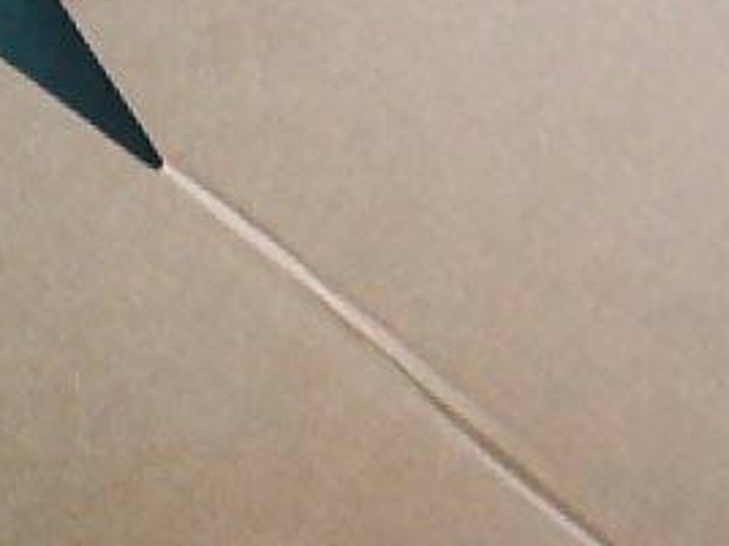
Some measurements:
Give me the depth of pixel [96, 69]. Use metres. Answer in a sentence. Measured from the camera, pixel [96, 69] is 0.347 meters away.
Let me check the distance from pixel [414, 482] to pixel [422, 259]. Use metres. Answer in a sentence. Measured in 3D, the distance from pixel [414, 482] to pixel [422, 259] is 0.055 meters.
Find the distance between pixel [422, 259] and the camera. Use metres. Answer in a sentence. The range from the camera to pixel [422, 259] is 0.331 meters.
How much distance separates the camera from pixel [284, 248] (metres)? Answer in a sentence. The scene depth at pixel [284, 248] is 0.333 meters.
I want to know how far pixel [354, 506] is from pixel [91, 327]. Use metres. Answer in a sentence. The distance of pixel [354, 506] from pixel [91, 327] is about 0.078 meters.
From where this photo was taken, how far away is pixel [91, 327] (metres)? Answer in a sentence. Judging by eye, pixel [91, 327] is 0.328 meters from the camera.
